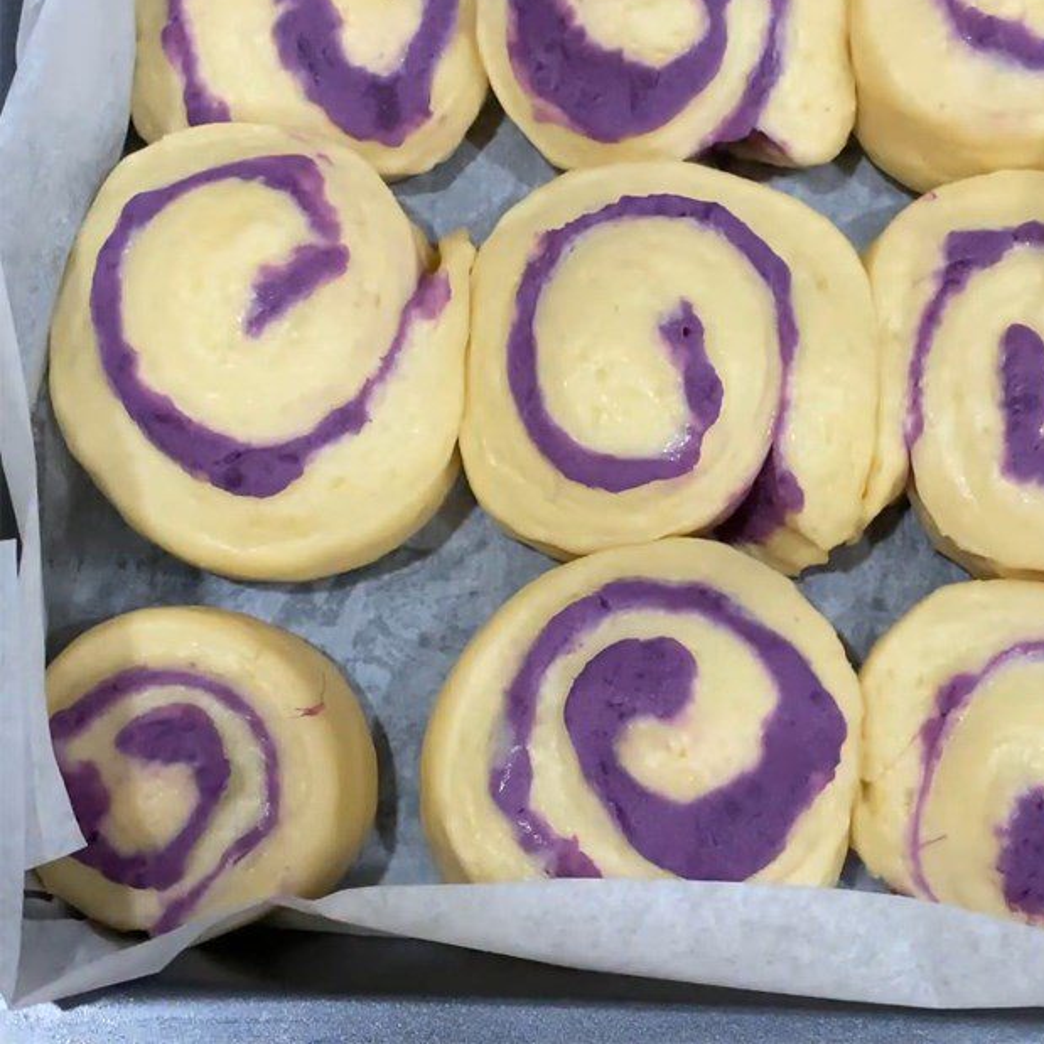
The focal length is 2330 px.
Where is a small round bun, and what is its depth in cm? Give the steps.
Position in the image: (260, 355)
Endpoints: (169, 135), (351, 567)
Apparent size = sqrt((351 - 169)**2 + (567 - 135)**2) = 469 px
Physical size ~ 8.0 cm
Depth = focal length * physical size / apparent size = 2330 * 8.0 / 469 = 39.7 cm
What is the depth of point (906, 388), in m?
0.410
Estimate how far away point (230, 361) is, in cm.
39.1
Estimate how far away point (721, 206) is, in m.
0.411
